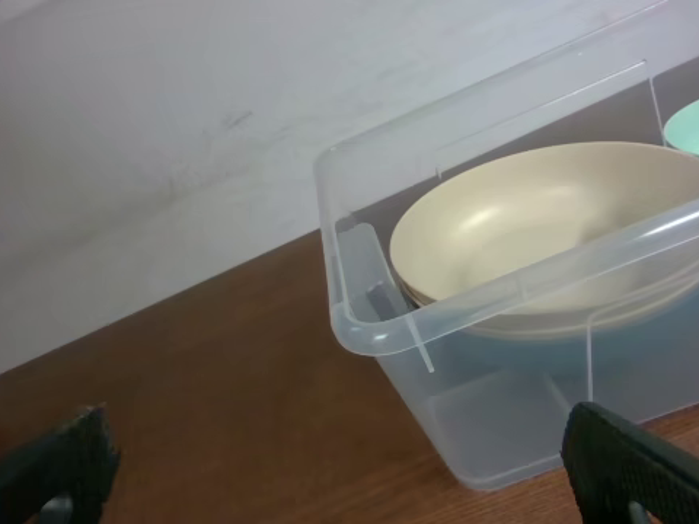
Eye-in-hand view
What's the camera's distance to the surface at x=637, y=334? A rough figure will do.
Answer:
about 21 centimetres
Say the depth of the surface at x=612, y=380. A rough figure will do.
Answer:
about 23 centimetres
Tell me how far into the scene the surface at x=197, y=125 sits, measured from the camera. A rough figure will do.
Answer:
about 56 centimetres
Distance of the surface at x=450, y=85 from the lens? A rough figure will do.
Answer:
about 58 centimetres
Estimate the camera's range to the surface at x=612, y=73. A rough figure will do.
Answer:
about 40 centimetres
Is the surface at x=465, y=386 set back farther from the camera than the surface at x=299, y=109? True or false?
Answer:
false
